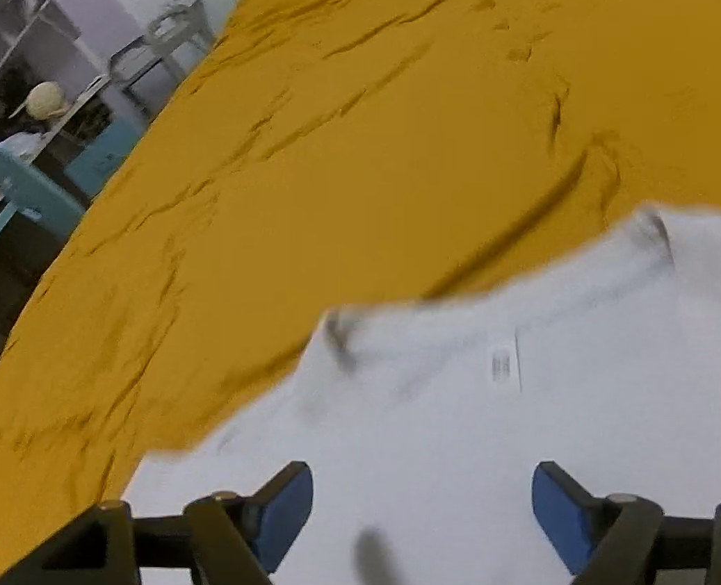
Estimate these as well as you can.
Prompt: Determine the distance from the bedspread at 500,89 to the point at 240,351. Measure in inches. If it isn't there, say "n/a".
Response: 11 in.

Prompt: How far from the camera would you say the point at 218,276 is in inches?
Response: 16 in.

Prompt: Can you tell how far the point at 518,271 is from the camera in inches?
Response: 10 in.

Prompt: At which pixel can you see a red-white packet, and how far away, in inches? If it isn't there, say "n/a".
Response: n/a

